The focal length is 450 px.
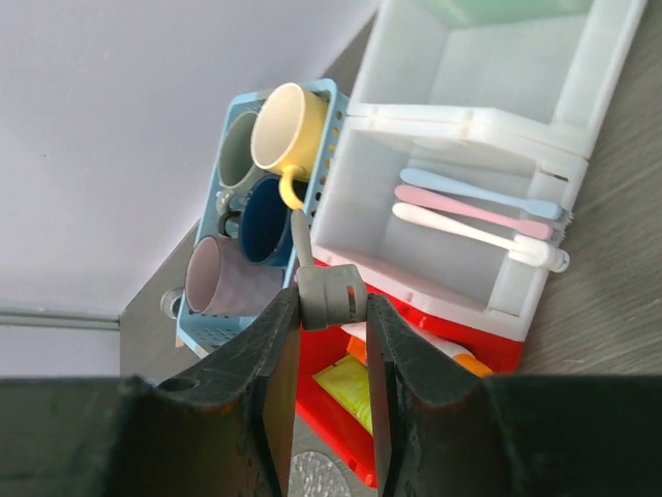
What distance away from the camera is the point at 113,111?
57.5 cm

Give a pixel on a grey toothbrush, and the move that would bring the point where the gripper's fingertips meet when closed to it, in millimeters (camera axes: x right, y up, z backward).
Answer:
[327, 293], offset (-2, 4, 12)

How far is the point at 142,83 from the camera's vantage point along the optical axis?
1.799ft

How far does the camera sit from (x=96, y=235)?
0.777 meters

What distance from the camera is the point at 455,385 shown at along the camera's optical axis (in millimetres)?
73

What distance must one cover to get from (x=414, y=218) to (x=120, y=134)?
17.43 inches

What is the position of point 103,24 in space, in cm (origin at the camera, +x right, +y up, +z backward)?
(-24.3, 24.0, -48.1)

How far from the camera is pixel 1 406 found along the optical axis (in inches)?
1.29

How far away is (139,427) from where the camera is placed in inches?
1.51

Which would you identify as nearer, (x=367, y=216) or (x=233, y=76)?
(x=367, y=216)

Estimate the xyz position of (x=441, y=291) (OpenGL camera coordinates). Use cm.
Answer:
(7.8, -3.0, -31.5)

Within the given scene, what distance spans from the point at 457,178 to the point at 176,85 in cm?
38.9

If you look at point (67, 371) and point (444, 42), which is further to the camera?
point (67, 371)

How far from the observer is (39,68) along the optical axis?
1.672 feet

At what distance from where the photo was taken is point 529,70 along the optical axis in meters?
0.338

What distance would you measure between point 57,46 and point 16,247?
424 millimetres

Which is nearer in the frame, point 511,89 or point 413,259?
point 511,89

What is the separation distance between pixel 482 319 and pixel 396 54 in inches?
9.07
